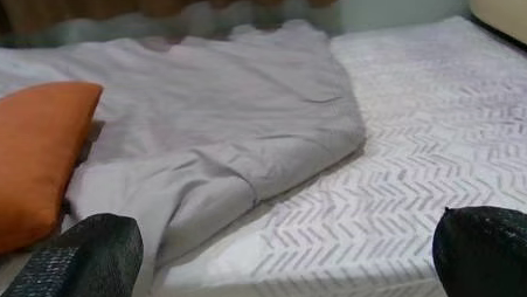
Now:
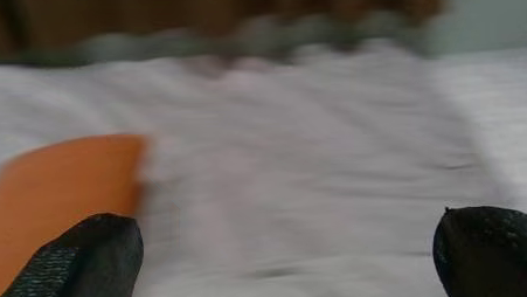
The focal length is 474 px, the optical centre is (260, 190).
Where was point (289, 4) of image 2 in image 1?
out of view
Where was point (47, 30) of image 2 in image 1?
[23, 16]
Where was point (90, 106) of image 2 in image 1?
[60, 74]
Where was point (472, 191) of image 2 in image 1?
[332, 112]
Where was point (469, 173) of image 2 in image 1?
[334, 103]
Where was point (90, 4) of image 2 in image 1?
out of view
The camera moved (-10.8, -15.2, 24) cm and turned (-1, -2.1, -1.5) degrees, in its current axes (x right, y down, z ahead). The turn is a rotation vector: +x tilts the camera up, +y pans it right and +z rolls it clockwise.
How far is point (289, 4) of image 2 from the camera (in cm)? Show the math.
In image 1: out of view, so can't triangulate
Depth by eye ≈ 94.2 cm
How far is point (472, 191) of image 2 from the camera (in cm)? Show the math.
In image 1: (332, 112)
Lens distortion: small
Without the rotation = (332, 112) rotated by (1, 2.1, 1.5) degrees = (352, 105)
Parallax in x = 352 - 472 = -120 px
Pixels from centre = 352 - 260 = 92 px
Depth = (focal length × move right - pixels from centre × move ahead) / parallax = (474 × (-10.8) - 92 × 24) / (-120) = (-5119.2 - 2208) / (-120) = -7327.2 / (-120) = 61.1 cm
